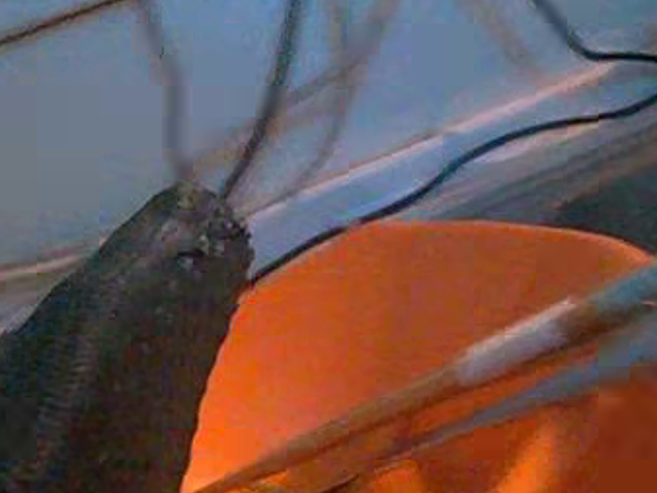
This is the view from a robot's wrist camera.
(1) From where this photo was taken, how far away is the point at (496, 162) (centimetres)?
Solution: 54.1 centimetres
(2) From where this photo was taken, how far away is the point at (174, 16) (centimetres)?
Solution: 49.0 centimetres
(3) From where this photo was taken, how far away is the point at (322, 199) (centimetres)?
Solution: 53.8 centimetres
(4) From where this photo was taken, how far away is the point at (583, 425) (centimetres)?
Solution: 16.2 centimetres
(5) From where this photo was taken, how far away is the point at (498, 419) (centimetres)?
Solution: 18.7 centimetres
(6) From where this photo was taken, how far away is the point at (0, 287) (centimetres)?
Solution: 52.5 centimetres
